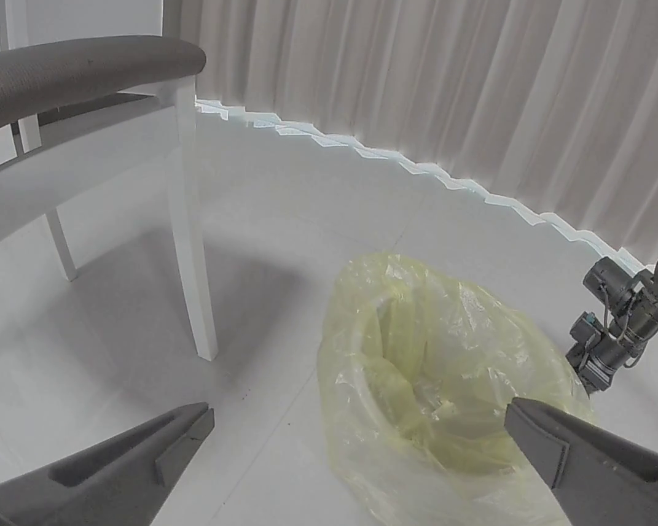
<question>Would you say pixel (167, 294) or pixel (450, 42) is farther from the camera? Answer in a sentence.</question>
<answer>The farther one is pixel (450, 42).</answer>
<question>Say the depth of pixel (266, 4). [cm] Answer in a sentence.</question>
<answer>I'd estimate 121.4 cm.</answer>
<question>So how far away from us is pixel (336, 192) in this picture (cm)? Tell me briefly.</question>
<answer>103.7 cm from the camera.</answer>
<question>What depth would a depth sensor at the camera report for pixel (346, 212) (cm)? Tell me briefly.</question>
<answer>Maybe 93.5 cm.</answer>
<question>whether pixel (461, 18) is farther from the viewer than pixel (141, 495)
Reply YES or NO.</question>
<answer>YES</answer>
